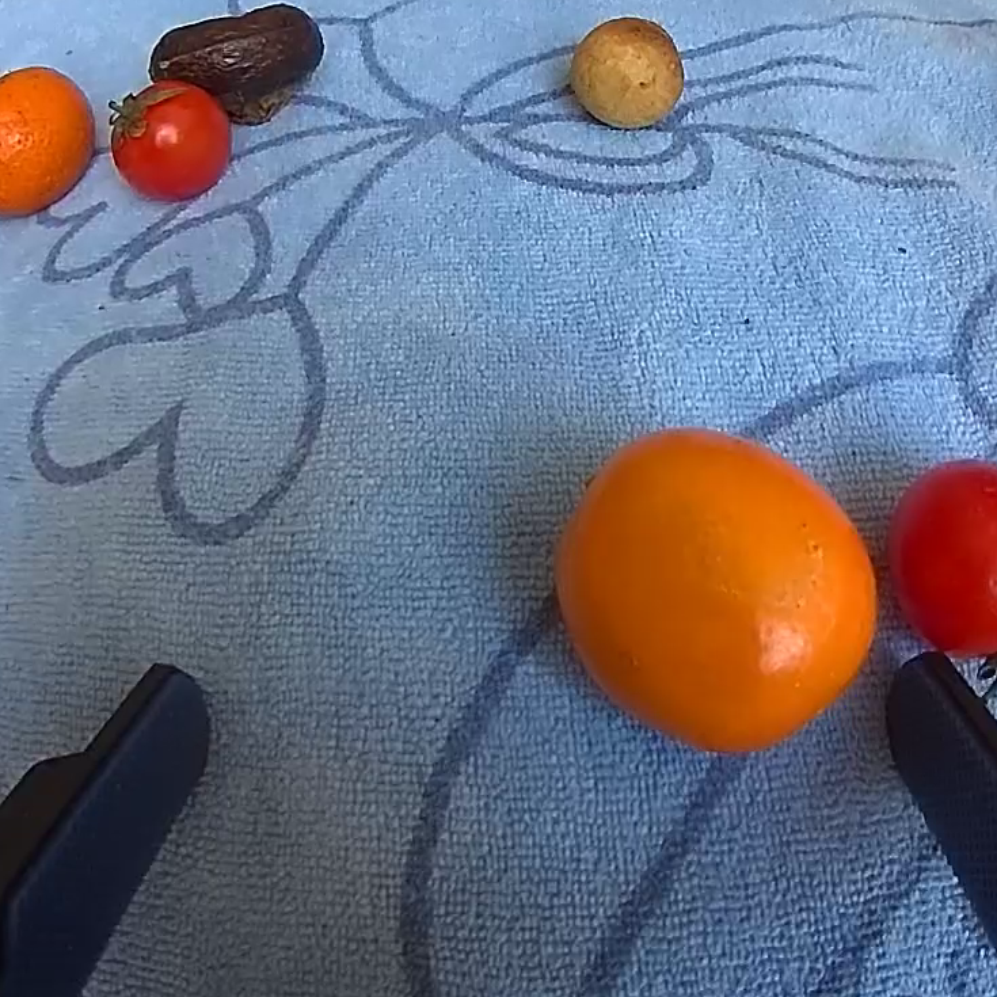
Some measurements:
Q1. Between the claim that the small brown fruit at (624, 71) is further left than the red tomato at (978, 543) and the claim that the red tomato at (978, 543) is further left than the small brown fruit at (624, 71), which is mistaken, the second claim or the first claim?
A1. The second claim.

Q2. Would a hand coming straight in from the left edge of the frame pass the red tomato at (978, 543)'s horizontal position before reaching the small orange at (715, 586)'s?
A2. No.

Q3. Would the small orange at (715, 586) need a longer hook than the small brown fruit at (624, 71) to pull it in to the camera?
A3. No.

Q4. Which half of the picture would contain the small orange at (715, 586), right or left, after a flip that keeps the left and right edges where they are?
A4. Right.

